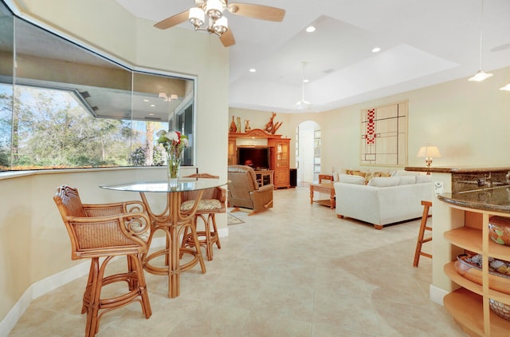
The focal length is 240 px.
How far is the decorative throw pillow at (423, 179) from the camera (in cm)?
454.3
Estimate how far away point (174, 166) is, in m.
2.400
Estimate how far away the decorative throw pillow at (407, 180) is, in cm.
428.7
